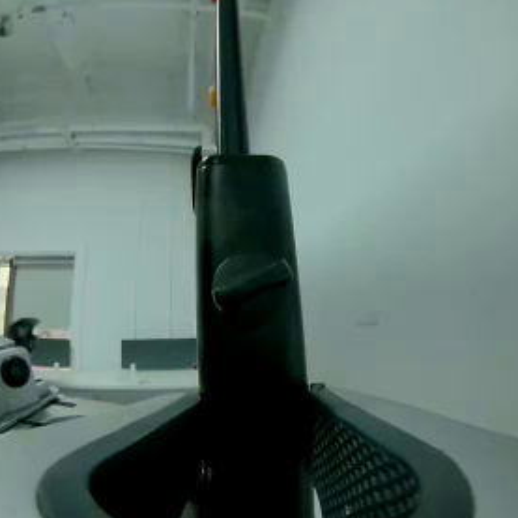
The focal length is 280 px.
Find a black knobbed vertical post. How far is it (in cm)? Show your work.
Pixel: (259, 417)
Opposite edges: (199, 297), (298, 291)
Size in pixels = sqrt((298 - 199)^2 + (297 - 291)^2) = 99 px
True size: about 3.6 cm
Distance from the camera = focal length * true size / size in pixels = 280 * 3.6 / 99 = 10.2 cm
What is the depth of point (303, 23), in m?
1.15
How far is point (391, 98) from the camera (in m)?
0.63
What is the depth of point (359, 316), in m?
0.78
